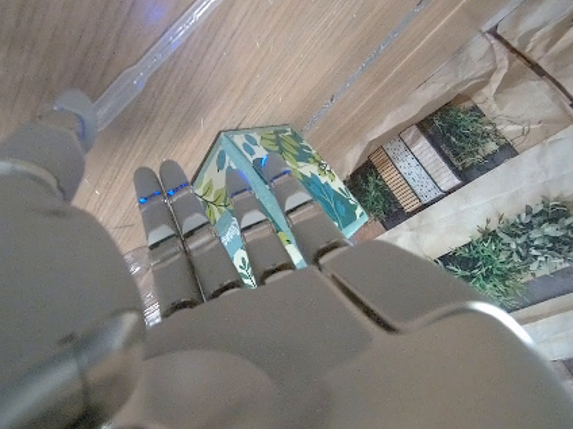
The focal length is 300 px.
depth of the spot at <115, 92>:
15.3 cm
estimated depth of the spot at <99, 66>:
13.7 cm
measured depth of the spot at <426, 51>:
45.8 cm
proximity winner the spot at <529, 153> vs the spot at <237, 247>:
the spot at <237, 247>
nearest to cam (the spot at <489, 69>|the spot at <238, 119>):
the spot at <238, 119>
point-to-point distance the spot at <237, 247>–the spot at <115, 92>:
15.5 cm
